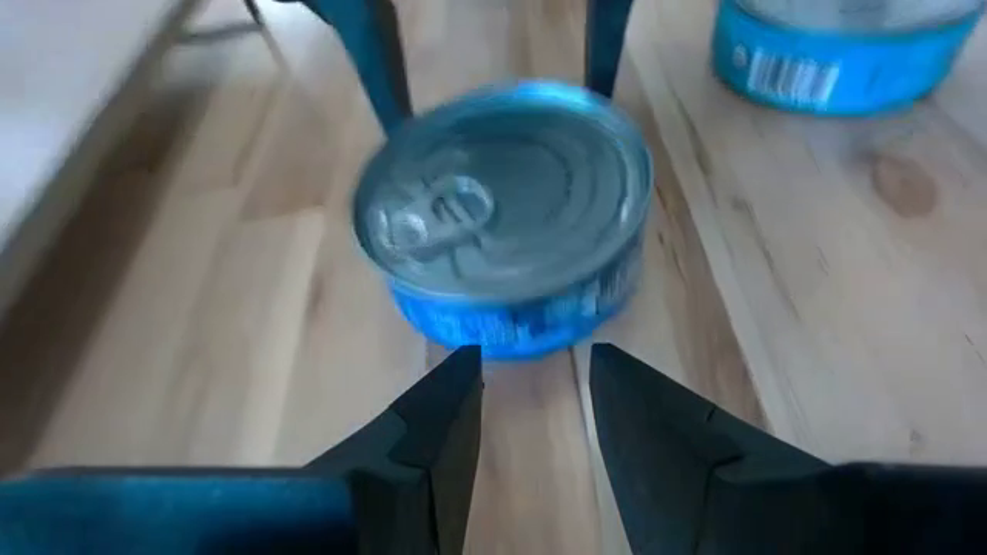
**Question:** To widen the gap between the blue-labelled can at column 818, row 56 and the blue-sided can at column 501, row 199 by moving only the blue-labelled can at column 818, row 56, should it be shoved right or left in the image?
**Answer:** right

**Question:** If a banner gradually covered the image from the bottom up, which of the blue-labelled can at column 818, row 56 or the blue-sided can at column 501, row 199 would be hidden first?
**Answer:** the blue-sided can

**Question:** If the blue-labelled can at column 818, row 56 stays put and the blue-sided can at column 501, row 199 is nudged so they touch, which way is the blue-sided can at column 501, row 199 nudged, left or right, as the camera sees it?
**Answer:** right

